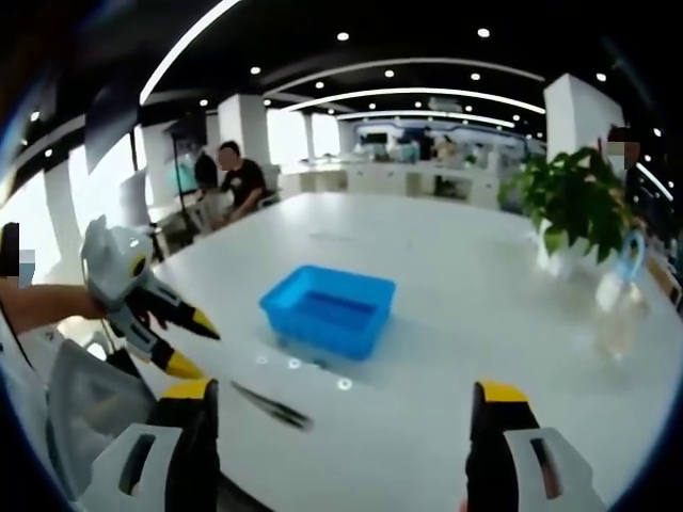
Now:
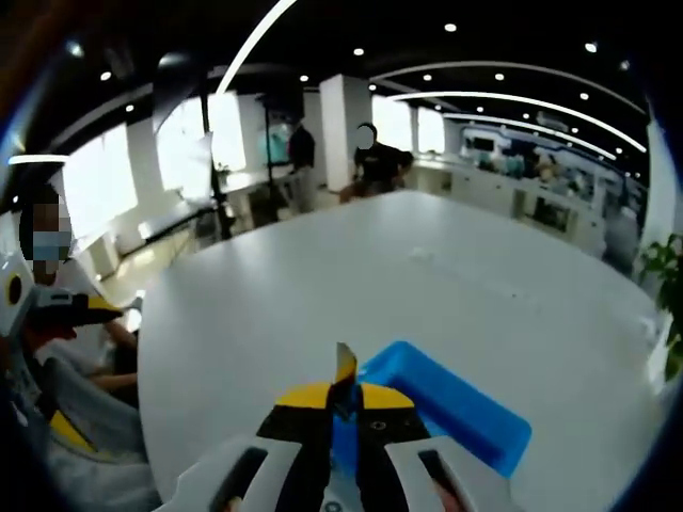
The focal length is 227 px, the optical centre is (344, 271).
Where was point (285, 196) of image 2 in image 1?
[197, 223]
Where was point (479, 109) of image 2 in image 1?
[371, 106]
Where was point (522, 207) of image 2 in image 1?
[419, 187]
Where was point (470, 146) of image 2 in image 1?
[364, 142]
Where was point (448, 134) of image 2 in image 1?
[343, 135]
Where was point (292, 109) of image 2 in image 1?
[197, 135]
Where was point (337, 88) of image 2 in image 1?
[234, 107]
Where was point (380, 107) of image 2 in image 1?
[275, 120]
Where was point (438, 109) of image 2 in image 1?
[331, 113]
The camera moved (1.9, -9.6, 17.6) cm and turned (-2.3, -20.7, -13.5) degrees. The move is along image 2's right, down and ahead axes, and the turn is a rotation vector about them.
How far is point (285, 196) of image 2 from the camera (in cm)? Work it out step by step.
Match in image 1: (197, 223)
Lens distortion: too large to triangulate
Estimated depth ≈ 218.7 cm
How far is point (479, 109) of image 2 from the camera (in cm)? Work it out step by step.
Match in image 1: (371, 106)
Lens distortion: too large to triangulate
Estimated depth ≈ 375.7 cm
